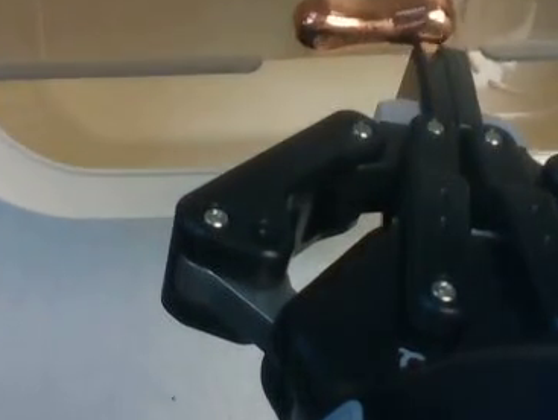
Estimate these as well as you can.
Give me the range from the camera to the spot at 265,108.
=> The camera is 50.2 centimetres from the spot at 265,108.
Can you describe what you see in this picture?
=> A black, multi-jointed robotic hand with visible screws is in front of a pale surface and a tan area with a light rounded border, with a shiny copper-coloured object near its fingertips.
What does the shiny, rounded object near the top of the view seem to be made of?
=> Copper or copper-coloured metal
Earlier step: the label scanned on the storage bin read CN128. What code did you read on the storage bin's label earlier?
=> The storage bin's label read CN128.
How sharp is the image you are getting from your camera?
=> Somewhat soft and slightly blurry
